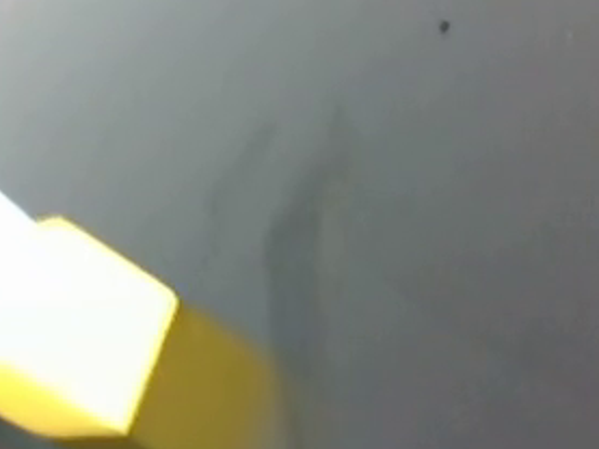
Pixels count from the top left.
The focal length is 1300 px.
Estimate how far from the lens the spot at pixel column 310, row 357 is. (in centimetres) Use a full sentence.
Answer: The spot at pixel column 310, row 357 sits 22.3 cm from the camera.
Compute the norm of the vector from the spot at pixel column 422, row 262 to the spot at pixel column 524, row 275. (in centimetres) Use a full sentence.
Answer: The 3D distance between the spot at pixel column 422, row 262 and the spot at pixel column 524, row 275 comes to 2.2 cm.
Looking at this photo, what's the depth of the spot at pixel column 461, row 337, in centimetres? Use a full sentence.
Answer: The range from the camera to the spot at pixel column 461, row 337 is 20.1 cm.
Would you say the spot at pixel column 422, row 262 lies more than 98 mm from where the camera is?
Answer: Yep.
